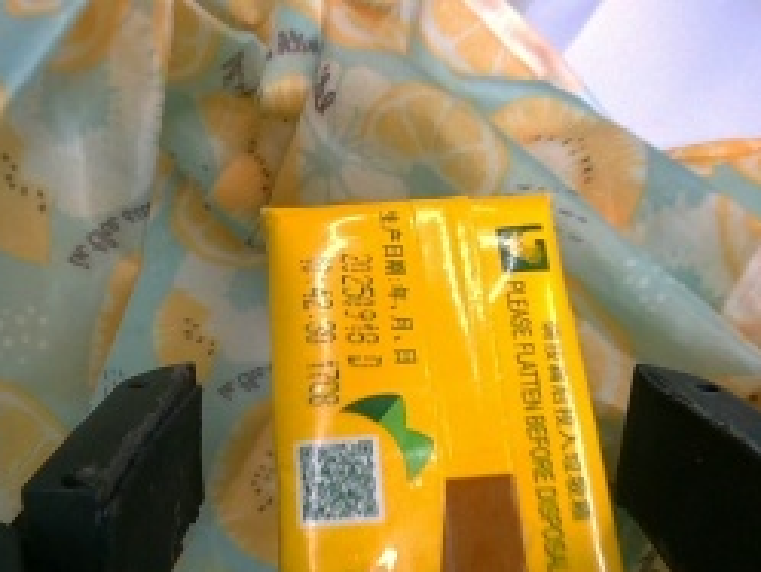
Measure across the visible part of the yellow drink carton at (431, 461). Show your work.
Actual size ≈ 3.9 cm
Edge pixels: (276, 469), (600, 453)
Apparent size = √((600 - 276)² + (469 - 453)²) = 324 px
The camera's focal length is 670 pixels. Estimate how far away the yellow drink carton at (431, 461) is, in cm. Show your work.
Depth = focal length × actual size / apparent size = 670 × 3.9 / 324 = 8.1 cm
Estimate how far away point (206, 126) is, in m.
0.177
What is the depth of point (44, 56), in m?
0.106
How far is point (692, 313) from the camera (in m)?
0.122
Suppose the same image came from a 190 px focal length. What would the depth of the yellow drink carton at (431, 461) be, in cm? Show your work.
Depth = focal length × actual size / apparent size = 190 × 3.9 / 324 = 2.3 cm
